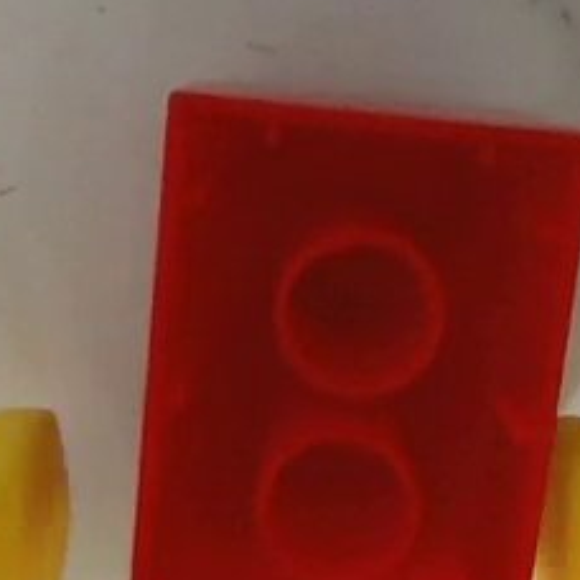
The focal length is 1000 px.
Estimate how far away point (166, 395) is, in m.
0.082
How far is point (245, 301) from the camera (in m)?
0.081
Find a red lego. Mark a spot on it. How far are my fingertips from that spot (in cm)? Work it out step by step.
Where the fingertips would meet: pixel (299, 466), depth ~ 9.5 cm
Red lego: pixel (357, 403), depth ~ 8.2 cm
Forward = object depth - fingertip depth = 8.2 - 9.5 = -1.3 cm
Right of the fingertips ~ 0.5 cm
Down from the fingertips ~ -0.9 cm
Straight-line distance = sqrt(forward**2 + right**2 + down**2) = sqrt((-1.3)**2 + 0.5**2 + (-0.9)**2) = 1.7 cm
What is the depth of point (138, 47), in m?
0.096
